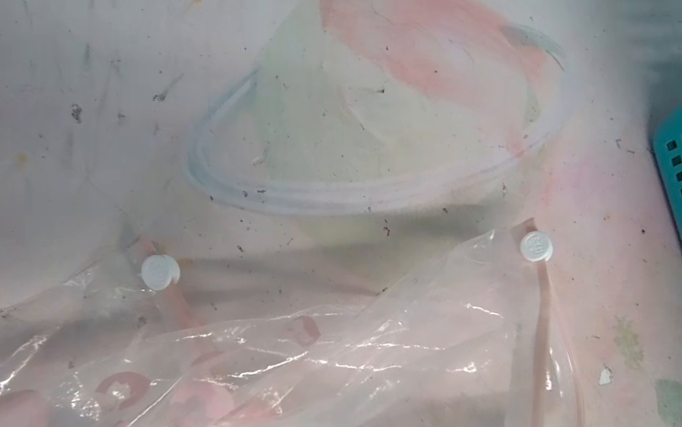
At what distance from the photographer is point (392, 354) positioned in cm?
25.2

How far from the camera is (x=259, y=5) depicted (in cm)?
28.8

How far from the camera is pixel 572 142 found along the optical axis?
1.080ft

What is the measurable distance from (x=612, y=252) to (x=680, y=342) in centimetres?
8.1

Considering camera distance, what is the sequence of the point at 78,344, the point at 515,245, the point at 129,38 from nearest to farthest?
the point at 78,344 → the point at 129,38 → the point at 515,245

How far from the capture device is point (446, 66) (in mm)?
315

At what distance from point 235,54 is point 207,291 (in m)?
0.13

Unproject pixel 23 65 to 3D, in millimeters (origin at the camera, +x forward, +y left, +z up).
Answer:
(243, 157, 66)

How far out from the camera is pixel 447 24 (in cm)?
32.3

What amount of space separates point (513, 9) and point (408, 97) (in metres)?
0.11

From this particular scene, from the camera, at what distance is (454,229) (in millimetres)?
285

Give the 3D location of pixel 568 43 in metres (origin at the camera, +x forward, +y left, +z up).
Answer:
(0.351, -0.163, 0.109)

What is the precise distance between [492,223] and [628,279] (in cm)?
11.2

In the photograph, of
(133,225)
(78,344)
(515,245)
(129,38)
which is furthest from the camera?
(515,245)

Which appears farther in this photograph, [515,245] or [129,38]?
[515,245]

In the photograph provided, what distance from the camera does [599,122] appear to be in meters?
0.34

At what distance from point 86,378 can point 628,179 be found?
367 millimetres

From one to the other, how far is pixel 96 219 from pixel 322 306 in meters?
0.12

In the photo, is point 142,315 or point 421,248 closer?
point 142,315

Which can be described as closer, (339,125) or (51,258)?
(51,258)

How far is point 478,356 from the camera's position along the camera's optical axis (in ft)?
0.87

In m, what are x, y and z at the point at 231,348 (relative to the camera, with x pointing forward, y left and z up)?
(0.230, 0.057, -0.067)

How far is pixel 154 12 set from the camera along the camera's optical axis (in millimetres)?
269
